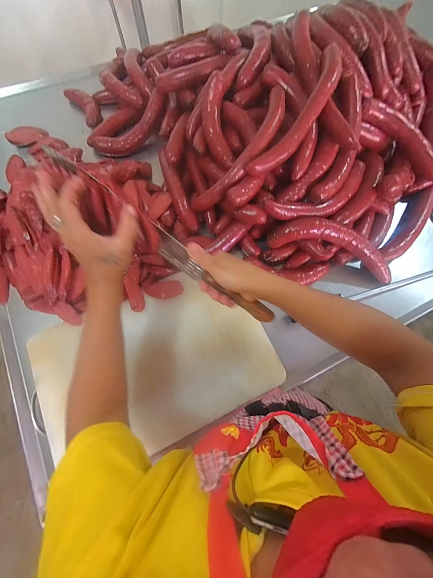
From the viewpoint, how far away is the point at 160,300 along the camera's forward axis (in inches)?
18.68

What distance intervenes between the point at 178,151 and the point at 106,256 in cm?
37.4

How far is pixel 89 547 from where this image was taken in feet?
0.556

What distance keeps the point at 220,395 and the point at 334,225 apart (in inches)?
17.15

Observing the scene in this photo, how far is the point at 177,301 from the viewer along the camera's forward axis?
47.3 centimetres

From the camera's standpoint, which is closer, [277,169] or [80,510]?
[80,510]

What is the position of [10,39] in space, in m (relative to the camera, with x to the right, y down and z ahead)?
(-1.135, -1.375, 1.238)

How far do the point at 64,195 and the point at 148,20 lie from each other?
189.4 cm

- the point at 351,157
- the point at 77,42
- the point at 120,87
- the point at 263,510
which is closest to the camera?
the point at 263,510

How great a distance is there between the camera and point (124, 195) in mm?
488

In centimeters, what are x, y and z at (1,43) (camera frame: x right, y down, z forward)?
(-117.5, -134.1, 122.5)

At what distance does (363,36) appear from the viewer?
18.54 inches

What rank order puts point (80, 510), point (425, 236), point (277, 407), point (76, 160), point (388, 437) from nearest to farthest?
1. point (80, 510)
2. point (388, 437)
3. point (277, 407)
4. point (76, 160)
5. point (425, 236)

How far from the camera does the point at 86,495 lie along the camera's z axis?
20.3 centimetres

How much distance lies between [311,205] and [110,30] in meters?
1.930

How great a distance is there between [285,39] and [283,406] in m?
0.765

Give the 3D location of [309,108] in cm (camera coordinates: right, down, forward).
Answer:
(18.1, -35.1, 43.6)

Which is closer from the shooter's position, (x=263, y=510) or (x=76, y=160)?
(x=263, y=510)

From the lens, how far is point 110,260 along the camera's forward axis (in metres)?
0.292

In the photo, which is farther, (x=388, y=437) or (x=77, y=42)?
(x=77, y=42)

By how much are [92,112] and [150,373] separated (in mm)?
714

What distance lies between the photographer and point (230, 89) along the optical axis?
0.504m

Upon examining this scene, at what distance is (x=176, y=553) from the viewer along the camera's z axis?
168mm
